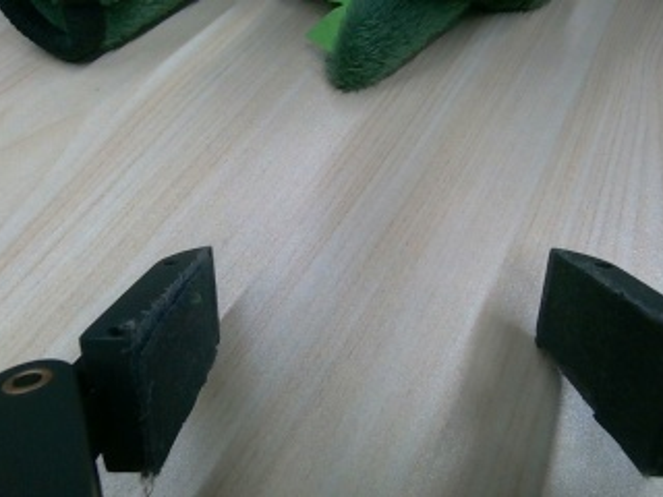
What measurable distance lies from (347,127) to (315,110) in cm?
1.2

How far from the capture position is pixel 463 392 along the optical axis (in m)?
0.098

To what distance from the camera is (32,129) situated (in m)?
0.137

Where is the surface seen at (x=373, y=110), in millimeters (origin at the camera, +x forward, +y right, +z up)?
(139, 13, 43)

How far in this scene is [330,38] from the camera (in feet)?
0.494

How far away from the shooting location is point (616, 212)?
120 millimetres

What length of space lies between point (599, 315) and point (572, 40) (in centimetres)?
12.6

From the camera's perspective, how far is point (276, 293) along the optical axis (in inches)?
4.35

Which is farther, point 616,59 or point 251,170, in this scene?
point 616,59

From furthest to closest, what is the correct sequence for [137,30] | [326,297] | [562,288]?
1. [137,30]
2. [326,297]
3. [562,288]

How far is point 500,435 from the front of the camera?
0.094m

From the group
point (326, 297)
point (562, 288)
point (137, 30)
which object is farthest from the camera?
point (137, 30)

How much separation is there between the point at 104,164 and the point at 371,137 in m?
0.078

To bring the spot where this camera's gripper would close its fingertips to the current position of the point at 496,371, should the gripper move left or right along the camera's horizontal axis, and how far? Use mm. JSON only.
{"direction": "right", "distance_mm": 25}

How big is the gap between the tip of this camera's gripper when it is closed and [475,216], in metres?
0.032

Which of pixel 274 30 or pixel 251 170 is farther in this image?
pixel 274 30

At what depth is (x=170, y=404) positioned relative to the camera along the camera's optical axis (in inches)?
2.80

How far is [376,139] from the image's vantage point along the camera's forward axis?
13.4cm

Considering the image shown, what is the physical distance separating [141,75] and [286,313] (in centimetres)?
9.8

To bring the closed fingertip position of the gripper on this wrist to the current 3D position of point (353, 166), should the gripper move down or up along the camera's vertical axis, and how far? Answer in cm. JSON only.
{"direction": "up", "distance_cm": 3.1}

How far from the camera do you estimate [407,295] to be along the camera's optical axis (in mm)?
110

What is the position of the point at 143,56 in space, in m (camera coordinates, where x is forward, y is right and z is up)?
(0.152, -0.063, 0.065)

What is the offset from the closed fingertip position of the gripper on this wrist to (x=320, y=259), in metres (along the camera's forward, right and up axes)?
(0.001, -0.015, 0.005)

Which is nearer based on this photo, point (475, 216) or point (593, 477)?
point (593, 477)

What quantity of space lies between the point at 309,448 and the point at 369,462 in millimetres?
13

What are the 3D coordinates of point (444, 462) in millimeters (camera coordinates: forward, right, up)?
(92, 23, -44)

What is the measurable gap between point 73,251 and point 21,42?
92 millimetres
